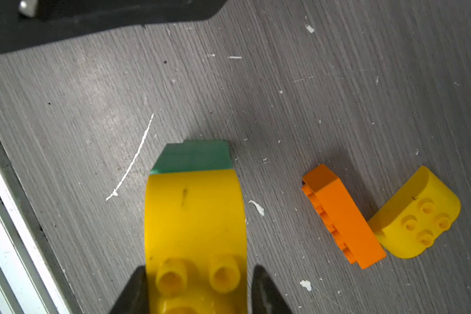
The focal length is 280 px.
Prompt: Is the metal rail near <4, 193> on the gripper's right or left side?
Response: left

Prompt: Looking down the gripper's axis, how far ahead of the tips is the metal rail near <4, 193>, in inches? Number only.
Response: 4.8

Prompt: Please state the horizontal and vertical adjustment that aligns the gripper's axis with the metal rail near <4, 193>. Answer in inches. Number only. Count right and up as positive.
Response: -6.7, -2.8

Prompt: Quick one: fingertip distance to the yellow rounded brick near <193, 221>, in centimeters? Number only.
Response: 2.1

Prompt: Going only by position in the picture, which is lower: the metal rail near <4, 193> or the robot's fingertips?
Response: the robot's fingertips

